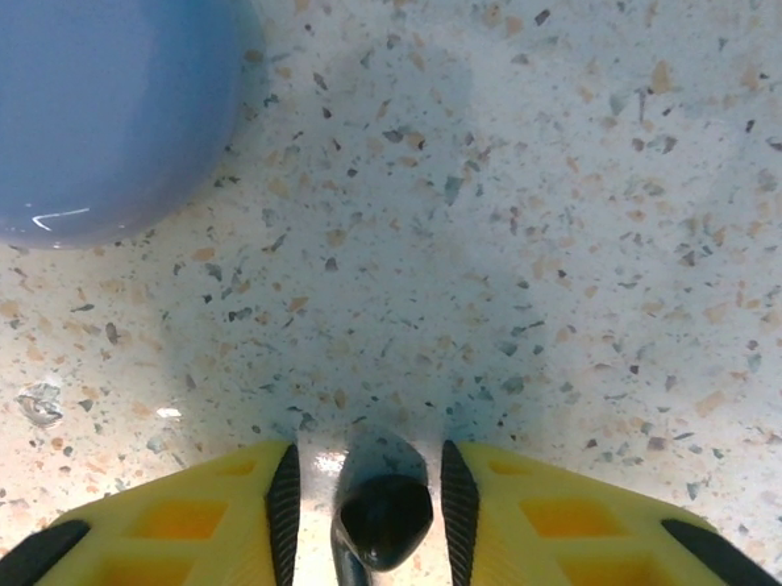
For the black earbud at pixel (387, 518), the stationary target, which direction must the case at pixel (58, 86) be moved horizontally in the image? right
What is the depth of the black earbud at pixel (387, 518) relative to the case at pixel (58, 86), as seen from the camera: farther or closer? farther
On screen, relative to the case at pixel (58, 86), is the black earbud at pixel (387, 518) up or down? down
